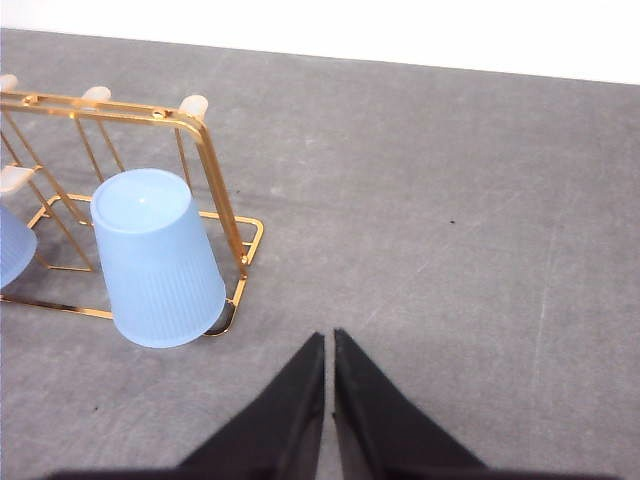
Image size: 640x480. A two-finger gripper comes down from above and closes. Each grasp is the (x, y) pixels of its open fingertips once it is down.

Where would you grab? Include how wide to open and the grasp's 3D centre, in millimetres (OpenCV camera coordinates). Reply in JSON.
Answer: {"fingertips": [[89, 264], [208, 208]], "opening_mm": 78, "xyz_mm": [-112, -2, 287]}

